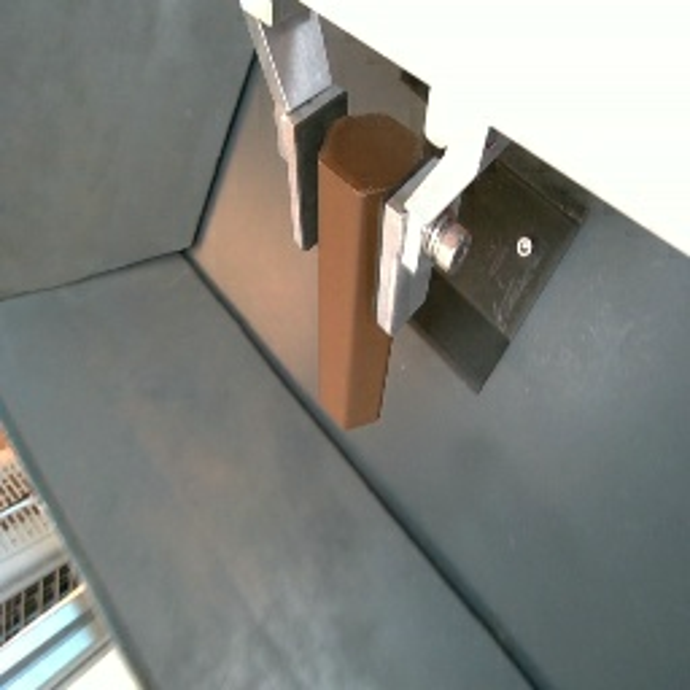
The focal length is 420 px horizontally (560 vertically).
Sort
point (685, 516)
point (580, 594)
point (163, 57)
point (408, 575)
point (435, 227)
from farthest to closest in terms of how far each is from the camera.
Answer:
point (163, 57) → point (408, 575) → point (580, 594) → point (685, 516) → point (435, 227)

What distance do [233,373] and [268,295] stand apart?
66mm

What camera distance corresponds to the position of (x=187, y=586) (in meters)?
0.34

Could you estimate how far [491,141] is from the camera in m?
0.09

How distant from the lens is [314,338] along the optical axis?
1.271 ft

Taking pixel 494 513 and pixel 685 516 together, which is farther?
pixel 494 513

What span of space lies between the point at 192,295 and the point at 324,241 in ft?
1.07

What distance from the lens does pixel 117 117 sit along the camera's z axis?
1.246 feet

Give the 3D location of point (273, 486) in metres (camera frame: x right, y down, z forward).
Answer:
(-0.056, 0.093, 0.367)

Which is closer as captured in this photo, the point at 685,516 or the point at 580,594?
the point at 685,516

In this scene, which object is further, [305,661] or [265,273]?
[265,273]

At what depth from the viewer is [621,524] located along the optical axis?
0.927 ft

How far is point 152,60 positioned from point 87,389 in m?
0.23

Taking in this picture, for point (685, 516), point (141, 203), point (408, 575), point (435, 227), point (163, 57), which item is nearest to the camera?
point (435, 227)

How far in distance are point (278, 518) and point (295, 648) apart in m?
0.07

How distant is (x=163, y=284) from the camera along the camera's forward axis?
1.434ft

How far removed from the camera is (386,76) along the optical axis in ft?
1.07

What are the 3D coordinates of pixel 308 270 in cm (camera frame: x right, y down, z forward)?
(-2.6, -5.0, 38.1)

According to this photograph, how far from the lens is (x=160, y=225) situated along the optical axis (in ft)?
1.40

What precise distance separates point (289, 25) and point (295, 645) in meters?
0.32

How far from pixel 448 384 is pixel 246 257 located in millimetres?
215

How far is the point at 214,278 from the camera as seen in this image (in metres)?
0.44

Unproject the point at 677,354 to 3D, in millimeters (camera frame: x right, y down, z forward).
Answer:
(210, 4, 257)
